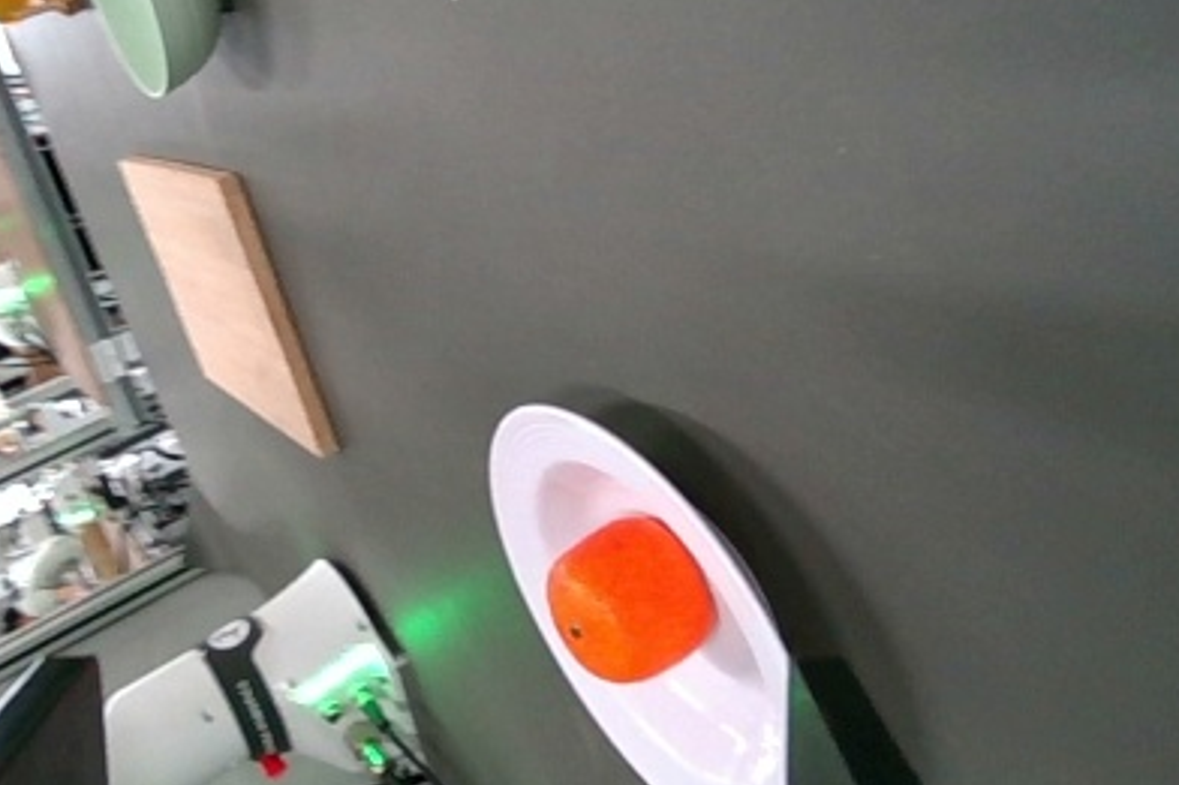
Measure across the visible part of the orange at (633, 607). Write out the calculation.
Actual size ≈ 6.4 cm
Opposite edges: (589, 533), (670, 668)
Apparent size = √((670 − 589)² + (668 − 533)²) = 157 px
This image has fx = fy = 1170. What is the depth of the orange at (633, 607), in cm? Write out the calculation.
Depth = focal length × actual size ÷ apparent size = 1170 × 6.4 ÷ 157 = 47.7 cm
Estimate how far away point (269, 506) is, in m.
1.289
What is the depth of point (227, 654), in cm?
104.1
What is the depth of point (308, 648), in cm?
104.8
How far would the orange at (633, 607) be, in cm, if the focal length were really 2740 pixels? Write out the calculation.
Depth = focal length × actual size ÷ apparent size = 2740 × 6.4 ÷ 157 = 111.7 cm
